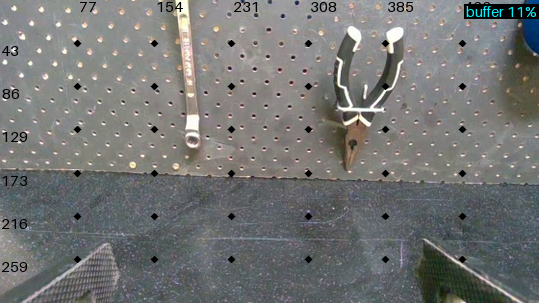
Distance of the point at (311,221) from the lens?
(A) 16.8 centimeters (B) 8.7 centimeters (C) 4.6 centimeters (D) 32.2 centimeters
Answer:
D
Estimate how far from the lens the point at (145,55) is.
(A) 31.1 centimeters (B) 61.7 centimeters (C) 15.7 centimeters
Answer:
A
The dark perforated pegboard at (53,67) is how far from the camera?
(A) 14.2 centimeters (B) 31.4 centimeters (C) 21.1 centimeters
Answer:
B
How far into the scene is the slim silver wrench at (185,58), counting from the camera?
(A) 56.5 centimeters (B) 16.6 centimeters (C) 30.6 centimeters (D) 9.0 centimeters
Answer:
C
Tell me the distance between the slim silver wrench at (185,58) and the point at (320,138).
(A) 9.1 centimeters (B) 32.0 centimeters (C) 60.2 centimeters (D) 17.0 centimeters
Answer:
D
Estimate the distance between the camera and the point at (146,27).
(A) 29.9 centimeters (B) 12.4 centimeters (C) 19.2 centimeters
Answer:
A
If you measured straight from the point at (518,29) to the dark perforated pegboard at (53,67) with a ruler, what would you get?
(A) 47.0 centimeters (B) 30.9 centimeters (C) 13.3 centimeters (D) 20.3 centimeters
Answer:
A
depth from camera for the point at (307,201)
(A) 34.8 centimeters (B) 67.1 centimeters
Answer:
A
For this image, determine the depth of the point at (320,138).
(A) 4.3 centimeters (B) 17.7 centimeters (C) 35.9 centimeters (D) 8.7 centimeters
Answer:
C
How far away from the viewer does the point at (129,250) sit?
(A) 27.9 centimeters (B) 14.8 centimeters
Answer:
A
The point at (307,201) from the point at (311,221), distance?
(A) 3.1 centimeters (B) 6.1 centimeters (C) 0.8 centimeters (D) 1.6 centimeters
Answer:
A
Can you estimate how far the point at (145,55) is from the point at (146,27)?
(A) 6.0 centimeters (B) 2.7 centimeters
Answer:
B
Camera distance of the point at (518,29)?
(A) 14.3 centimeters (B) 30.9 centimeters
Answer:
B
